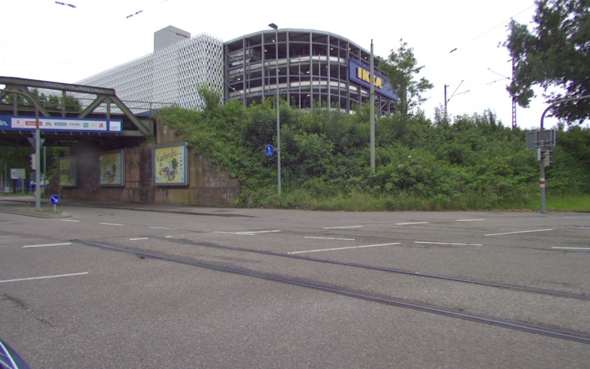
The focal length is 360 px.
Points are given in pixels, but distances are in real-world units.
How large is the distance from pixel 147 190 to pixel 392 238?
22191 millimetres

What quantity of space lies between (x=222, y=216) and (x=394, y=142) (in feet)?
49.5

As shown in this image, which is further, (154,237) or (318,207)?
(318,207)

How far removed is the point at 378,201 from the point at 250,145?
10002mm

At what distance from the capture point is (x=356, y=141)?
85.6 ft

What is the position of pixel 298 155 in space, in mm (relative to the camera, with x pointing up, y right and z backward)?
(1777, 248, -22934)

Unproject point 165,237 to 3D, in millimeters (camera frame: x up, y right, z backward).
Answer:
(-1494, -3723, -10577)

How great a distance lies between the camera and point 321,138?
2610 cm

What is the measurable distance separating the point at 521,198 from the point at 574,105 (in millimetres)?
17153

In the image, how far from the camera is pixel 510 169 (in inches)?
896

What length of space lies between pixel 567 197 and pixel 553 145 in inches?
288

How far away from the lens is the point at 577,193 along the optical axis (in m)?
24.7

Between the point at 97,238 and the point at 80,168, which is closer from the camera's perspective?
the point at 97,238

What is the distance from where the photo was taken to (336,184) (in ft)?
69.9

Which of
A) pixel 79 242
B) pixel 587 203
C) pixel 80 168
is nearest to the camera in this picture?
pixel 79 242

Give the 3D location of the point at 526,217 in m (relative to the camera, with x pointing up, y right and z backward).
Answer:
(-1.38, 10.13, -15.91)

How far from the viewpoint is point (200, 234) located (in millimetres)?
11227

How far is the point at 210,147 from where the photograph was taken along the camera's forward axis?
2411 cm

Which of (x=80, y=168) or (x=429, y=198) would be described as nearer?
(x=429, y=198)

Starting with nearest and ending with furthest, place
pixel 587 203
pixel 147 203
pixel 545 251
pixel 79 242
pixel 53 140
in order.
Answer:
pixel 545 251 → pixel 79 242 → pixel 587 203 → pixel 147 203 → pixel 53 140

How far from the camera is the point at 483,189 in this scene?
69.1ft

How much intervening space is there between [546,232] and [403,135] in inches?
767

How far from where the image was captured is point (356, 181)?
2060 centimetres
